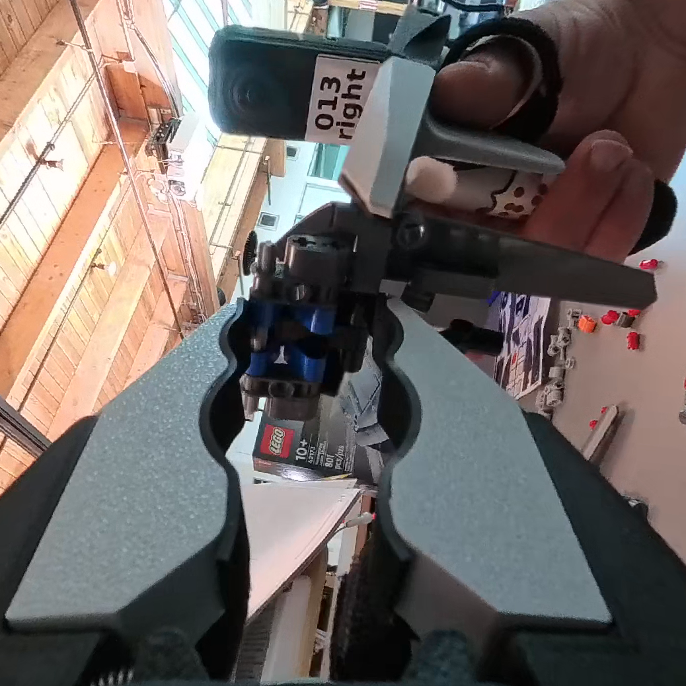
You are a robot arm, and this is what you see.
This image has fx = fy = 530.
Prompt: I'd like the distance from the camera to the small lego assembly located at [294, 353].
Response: 142 millimetres

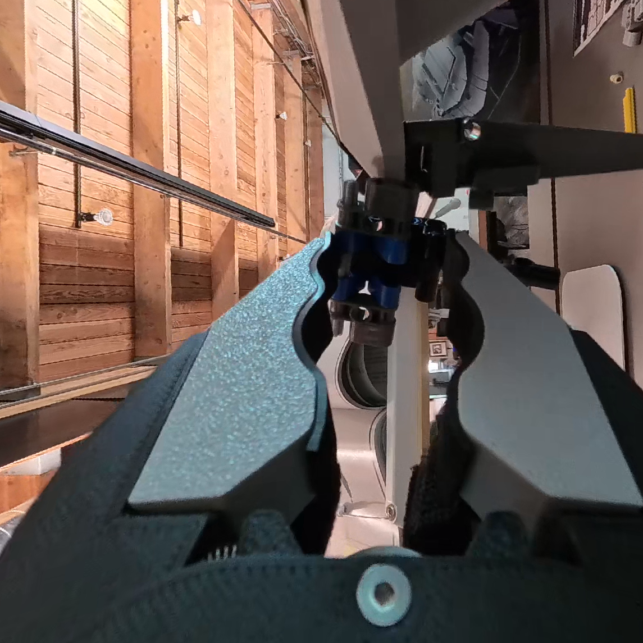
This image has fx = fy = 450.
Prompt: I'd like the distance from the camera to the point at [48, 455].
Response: 2818 millimetres

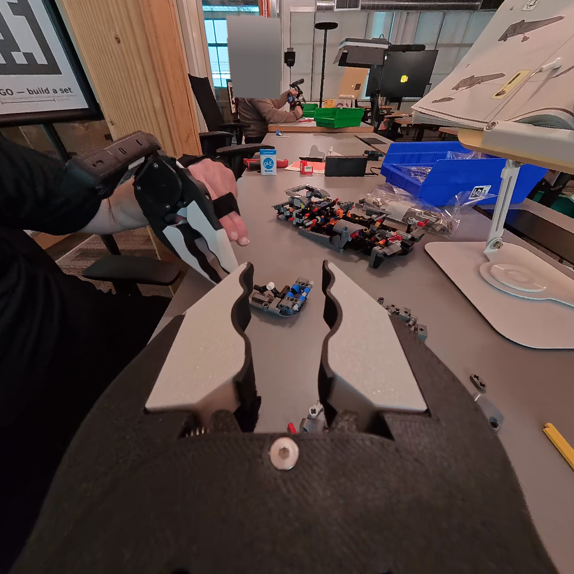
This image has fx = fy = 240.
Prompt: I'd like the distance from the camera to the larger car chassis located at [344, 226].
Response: 382 millimetres

